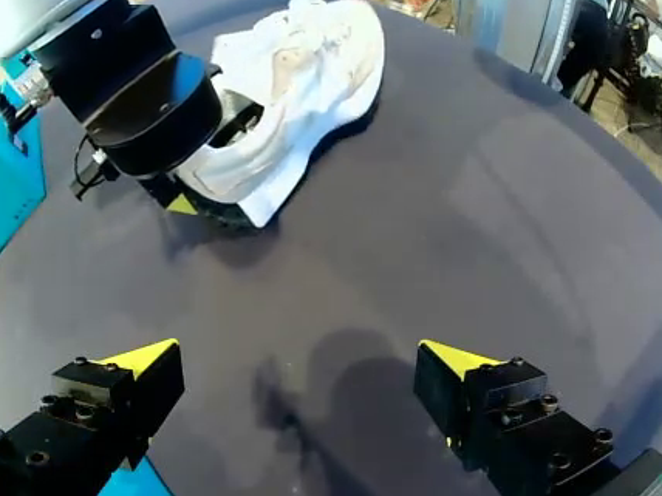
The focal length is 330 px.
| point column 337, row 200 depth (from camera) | 30.5 centimeters. |
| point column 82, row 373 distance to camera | 6.3 centimeters. |
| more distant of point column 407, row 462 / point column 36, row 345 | Point column 36, row 345. |
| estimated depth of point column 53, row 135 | 43.5 centimeters. |
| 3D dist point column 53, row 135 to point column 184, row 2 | 46.9 centimeters. |
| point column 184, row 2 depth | 58.8 centimeters. |
